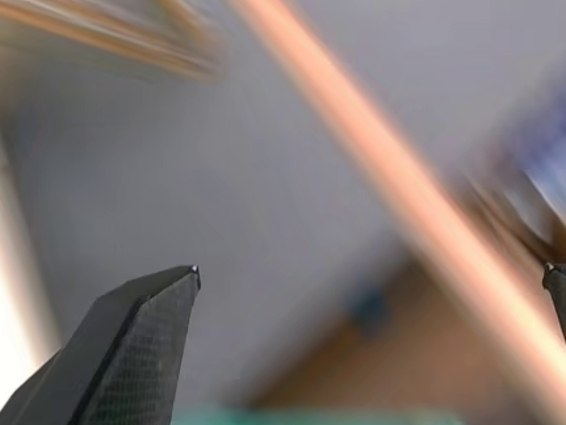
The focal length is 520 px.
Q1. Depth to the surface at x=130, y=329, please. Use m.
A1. Its depth is about 0.074 m.

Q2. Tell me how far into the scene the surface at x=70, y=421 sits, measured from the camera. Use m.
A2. Its depth is about 0.060 m.

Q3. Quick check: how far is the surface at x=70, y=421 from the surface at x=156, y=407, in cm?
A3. Around 2.3 cm.

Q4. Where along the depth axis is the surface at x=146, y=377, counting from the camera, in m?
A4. 0.077 m, roughly.

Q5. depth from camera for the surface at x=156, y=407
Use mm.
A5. I'd estimate 81 mm.

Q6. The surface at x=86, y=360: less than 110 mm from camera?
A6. Yes.

